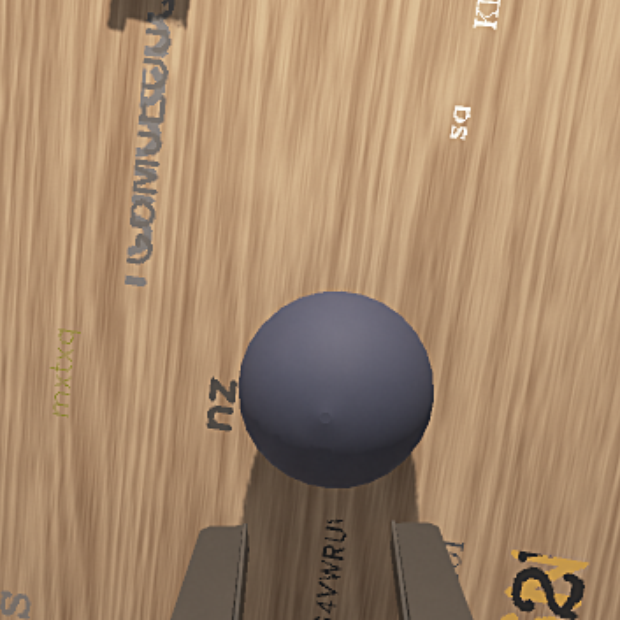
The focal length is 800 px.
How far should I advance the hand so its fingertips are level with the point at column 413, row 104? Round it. 8 inches
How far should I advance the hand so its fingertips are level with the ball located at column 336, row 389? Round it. 4 inches
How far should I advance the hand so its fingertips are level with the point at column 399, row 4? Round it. 8 inches
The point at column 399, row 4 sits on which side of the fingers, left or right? Right
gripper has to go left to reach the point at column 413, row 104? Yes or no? No
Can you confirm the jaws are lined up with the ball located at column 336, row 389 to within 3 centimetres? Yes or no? No
